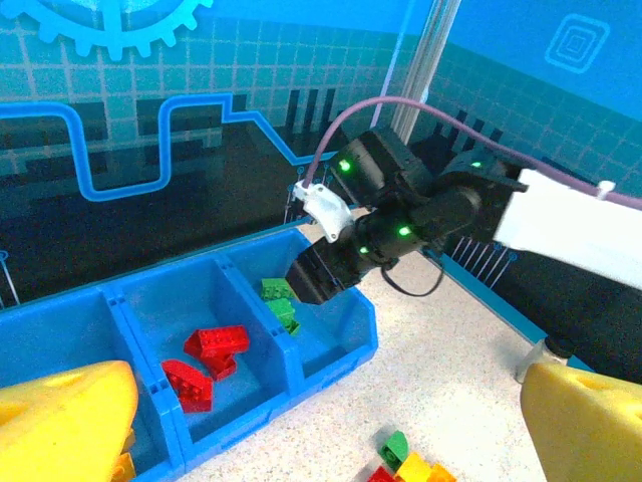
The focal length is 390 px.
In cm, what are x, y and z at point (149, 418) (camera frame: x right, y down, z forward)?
(-19.6, 20.4, 44.4)

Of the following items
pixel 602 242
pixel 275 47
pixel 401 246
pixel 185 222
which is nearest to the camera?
pixel 602 242

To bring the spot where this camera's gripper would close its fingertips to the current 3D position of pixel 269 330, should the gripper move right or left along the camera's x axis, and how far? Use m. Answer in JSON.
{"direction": "left", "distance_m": 0.068}

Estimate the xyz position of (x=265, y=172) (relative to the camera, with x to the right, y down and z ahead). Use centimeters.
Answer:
(-10.8, -13.3, 76.2)

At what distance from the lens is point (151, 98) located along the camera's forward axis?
0.54 metres

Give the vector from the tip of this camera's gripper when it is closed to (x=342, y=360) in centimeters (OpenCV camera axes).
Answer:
(3.0, 13.9, 46.7)

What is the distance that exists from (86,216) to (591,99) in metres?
0.82

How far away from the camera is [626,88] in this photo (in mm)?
598

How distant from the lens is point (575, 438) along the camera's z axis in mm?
74

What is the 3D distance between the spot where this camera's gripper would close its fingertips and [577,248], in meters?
0.30

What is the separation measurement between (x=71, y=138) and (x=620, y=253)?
0.61m

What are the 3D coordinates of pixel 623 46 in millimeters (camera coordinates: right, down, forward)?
(460, -294, 589)

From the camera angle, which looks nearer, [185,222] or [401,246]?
[401,246]

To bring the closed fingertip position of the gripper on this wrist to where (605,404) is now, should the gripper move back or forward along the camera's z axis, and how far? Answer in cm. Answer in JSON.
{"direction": "back", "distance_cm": 2.5}

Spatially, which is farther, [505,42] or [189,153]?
[505,42]

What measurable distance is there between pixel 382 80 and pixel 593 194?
0.59m

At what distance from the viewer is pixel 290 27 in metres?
0.61

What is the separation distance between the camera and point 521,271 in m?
0.80

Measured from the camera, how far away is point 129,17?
46.9cm

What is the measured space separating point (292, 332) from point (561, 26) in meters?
0.67

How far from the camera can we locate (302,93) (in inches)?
27.69

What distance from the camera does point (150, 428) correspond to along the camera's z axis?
18.23 inches

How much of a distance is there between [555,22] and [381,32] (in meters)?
0.29

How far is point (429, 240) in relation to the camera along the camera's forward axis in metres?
0.36

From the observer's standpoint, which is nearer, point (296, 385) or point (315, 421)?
point (296, 385)

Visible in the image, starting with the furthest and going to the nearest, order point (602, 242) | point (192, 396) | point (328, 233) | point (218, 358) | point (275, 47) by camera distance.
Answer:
1. point (275, 47)
2. point (218, 358)
3. point (192, 396)
4. point (328, 233)
5. point (602, 242)

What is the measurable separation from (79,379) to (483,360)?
721 mm
